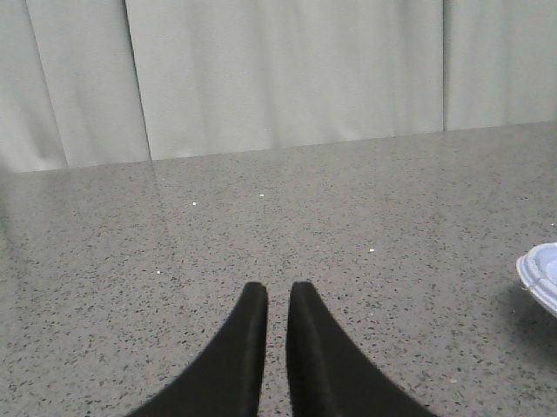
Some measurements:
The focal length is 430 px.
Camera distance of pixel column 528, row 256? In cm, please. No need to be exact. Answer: Approximately 23 centimetres.
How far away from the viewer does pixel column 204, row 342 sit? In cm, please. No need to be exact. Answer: Approximately 25 centimetres.
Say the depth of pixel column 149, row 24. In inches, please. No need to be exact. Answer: Approximately 22 inches.
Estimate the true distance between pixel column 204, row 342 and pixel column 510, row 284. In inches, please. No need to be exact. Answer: Approximately 8 inches.
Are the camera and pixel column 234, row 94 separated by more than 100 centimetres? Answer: No.
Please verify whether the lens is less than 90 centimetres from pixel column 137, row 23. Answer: Yes.
